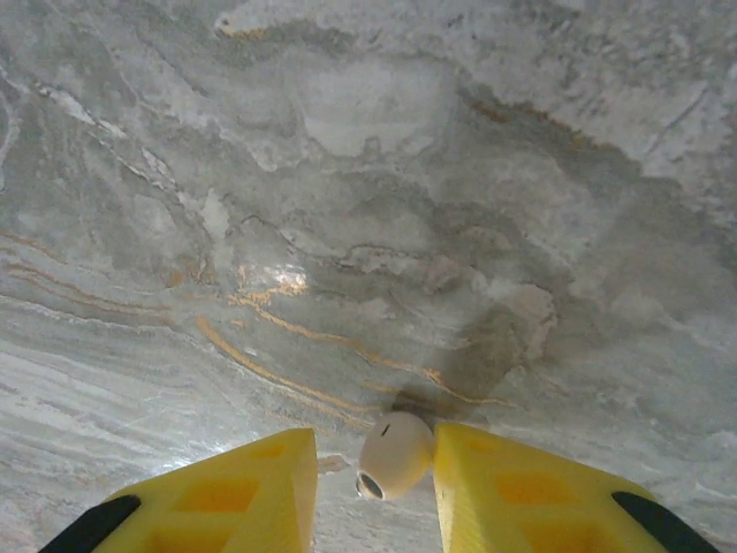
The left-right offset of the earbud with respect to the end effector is 0.3 cm to the right.
